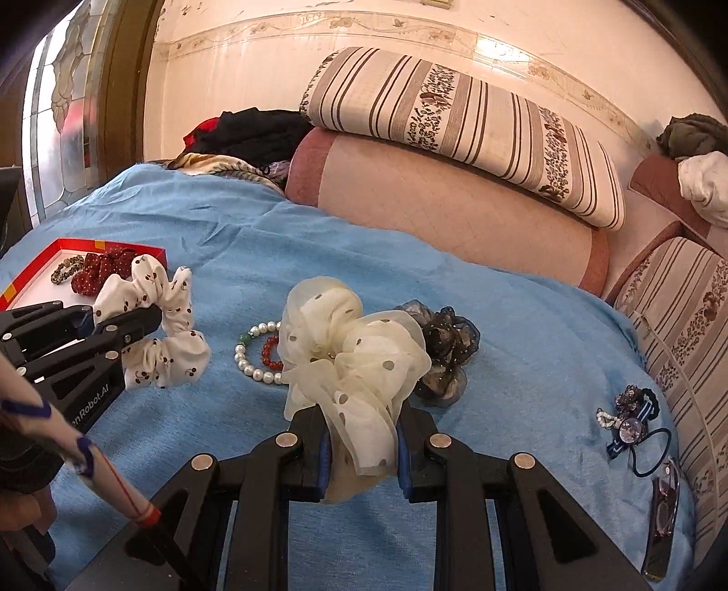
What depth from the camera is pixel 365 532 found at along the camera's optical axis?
0.143 m

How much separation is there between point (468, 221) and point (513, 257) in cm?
12.5

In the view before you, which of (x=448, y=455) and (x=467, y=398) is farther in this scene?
(x=467, y=398)

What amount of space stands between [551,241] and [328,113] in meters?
0.530

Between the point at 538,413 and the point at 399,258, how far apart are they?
0.295 m

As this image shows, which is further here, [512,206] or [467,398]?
[512,206]

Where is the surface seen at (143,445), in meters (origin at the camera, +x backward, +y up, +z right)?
(-0.143, -0.098, -0.161)

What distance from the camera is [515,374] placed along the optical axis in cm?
28.3

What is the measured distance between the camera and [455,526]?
4.5 centimetres

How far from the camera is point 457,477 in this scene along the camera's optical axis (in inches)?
2.39

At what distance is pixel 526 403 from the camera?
25.4 cm

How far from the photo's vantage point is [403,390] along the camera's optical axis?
0.111m

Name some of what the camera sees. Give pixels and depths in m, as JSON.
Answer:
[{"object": "dark sheer scrunchie", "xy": [443, 352], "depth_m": 0.218}, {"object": "cream dotted scrunchie", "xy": [350, 359], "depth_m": 0.117}]

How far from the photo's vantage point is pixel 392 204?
522 millimetres

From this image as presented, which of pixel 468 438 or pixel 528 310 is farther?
pixel 528 310

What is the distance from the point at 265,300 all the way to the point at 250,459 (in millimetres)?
243

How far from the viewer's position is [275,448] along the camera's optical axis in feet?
0.235

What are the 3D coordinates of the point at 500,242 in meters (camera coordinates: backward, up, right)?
(-0.506, 0.144, 0.288)
